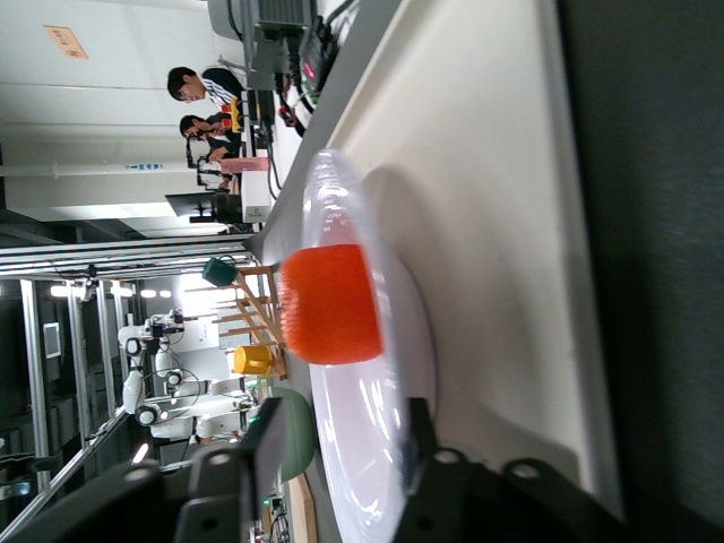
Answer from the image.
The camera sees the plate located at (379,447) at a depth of 25.5 centimetres.
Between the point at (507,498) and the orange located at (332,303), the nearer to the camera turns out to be the point at (507,498).
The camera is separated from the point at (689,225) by 8.7 centimetres.
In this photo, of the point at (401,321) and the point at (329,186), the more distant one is the point at (329,186).
